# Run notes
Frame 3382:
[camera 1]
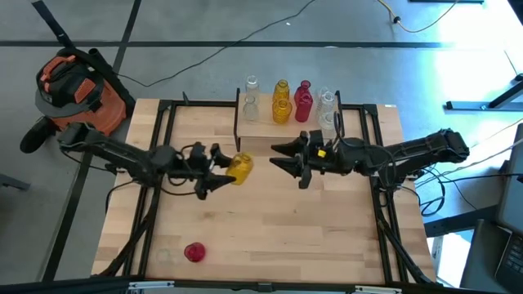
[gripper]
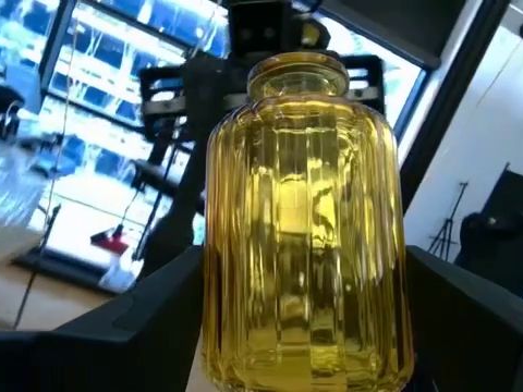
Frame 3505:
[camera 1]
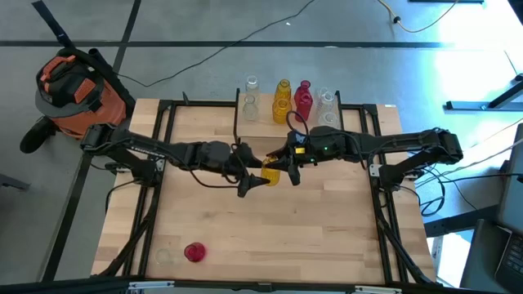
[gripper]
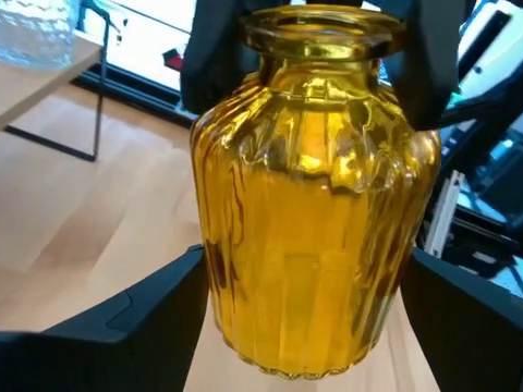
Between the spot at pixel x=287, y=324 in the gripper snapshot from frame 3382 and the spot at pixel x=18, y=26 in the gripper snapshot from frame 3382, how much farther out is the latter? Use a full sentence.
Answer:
Along the optical axis, the spot at pixel x=18, y=26 in the gripper snapshot from frame 3382 is offset behind the spot at pixel x=287, y=324 in the gripper snapshot from frame 3382 by 243.3cm.
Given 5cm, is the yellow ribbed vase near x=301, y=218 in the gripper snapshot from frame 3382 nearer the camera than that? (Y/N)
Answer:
N.
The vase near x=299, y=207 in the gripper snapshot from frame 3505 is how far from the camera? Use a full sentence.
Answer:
Along the camera's viewing axis, the vase near x=299, y=207 in the gripper snapshot from frame 3505 is 7.0cm out.
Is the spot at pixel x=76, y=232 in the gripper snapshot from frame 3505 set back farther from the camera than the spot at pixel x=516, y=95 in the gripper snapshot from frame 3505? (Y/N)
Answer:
N.
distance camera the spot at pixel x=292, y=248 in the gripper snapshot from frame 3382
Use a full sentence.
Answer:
The camera is separated from the spot at pixel x=292, y=248 in the gripper snapshot from frame 3382 by 8.7cm.
